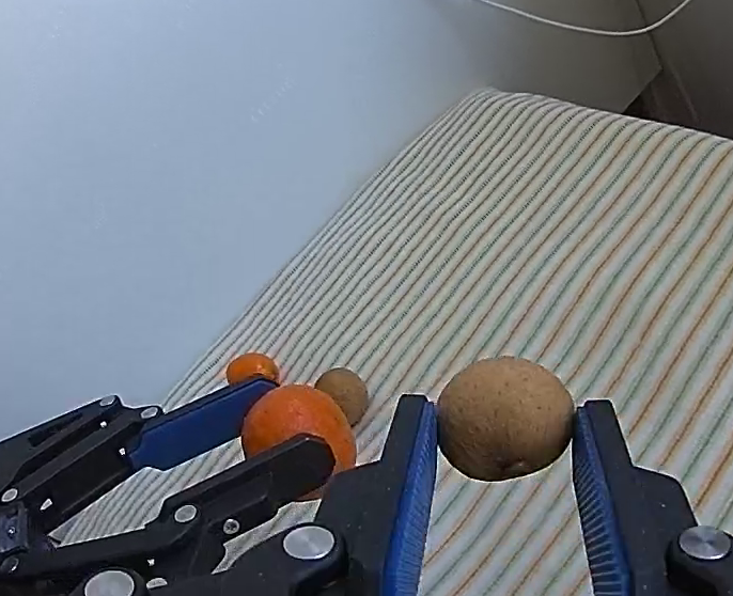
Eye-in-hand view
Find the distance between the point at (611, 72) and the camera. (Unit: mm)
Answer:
About 491 millimetres.
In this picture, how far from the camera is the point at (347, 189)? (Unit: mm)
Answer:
About 419 millimetres.
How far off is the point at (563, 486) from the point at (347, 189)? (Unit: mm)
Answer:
About 260 millimetres.
